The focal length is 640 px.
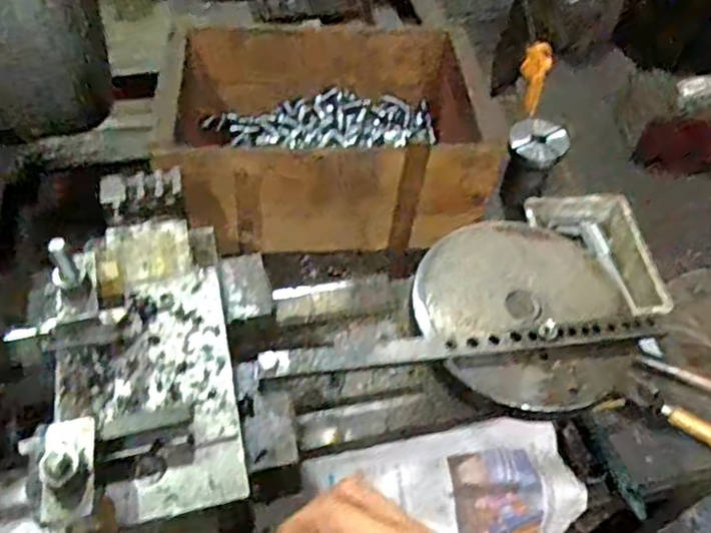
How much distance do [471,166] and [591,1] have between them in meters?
2.083

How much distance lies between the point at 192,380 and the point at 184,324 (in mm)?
45

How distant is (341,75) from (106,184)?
15.03 inches

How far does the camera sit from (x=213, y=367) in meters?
0.434

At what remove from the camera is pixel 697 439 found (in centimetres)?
62.6

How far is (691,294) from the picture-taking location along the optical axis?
167.7 centimetres

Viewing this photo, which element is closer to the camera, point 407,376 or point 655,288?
point 407,376

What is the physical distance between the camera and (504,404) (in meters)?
0.499

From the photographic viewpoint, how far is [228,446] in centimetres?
39.8

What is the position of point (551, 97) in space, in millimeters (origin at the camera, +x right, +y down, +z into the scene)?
(723, -623, 2370)

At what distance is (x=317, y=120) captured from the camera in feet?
2.661

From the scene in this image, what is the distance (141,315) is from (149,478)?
0.118 meters

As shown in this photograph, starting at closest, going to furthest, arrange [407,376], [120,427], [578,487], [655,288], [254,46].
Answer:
[120,427]
[407,376]
[578,487]
[655,288]
[254,46]

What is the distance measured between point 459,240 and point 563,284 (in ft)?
0.326

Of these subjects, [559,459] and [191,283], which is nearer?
[191,283]

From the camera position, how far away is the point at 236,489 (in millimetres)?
381

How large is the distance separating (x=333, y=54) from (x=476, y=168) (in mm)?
268

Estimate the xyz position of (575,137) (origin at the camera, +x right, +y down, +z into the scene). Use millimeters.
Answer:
(806, -472, 2354)

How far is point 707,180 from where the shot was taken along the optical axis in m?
1.988

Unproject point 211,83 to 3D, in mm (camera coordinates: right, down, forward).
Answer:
(-181, -231, 809)

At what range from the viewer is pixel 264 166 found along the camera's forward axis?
2.085 feet

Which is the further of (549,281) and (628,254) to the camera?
(628,254)

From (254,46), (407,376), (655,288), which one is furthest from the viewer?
(254,46)
